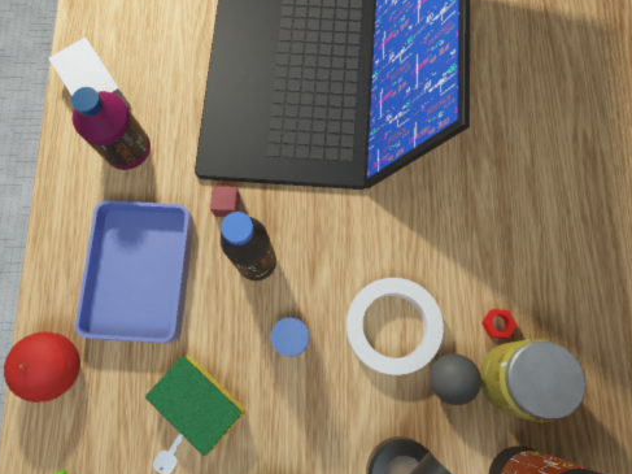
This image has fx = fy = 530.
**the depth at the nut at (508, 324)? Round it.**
0.64 metres

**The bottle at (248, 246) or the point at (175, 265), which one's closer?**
the bottle at (248, 246)

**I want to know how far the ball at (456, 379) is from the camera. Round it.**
0.58 metres

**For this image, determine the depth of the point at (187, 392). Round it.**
0.60 metres

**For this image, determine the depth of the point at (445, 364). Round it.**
0.59 metres

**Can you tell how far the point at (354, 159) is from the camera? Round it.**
0.69 metres

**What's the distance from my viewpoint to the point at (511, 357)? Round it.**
0.55 metres

